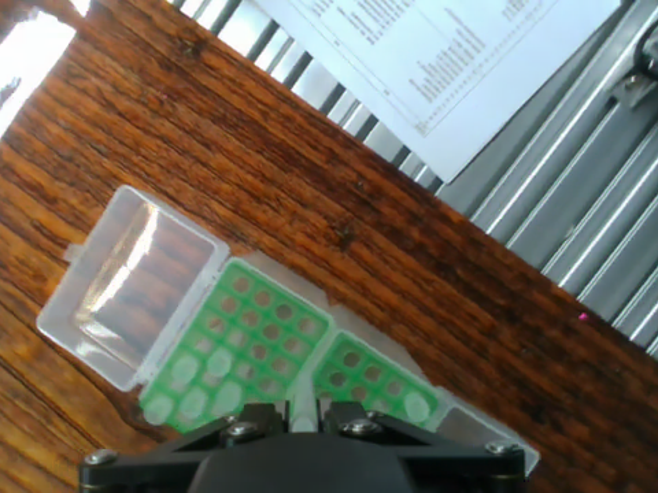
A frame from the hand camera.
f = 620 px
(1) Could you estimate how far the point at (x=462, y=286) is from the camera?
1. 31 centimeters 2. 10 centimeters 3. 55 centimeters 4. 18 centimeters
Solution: 3
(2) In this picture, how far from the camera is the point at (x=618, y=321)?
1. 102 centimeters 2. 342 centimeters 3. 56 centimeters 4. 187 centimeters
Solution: 3
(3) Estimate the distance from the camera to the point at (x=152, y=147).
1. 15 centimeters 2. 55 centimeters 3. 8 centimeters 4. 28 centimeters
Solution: 2
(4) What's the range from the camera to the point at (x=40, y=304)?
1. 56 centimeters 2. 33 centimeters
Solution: 1
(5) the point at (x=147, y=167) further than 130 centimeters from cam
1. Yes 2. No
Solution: 2
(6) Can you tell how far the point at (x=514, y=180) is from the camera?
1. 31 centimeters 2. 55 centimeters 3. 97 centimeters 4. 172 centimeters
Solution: 2
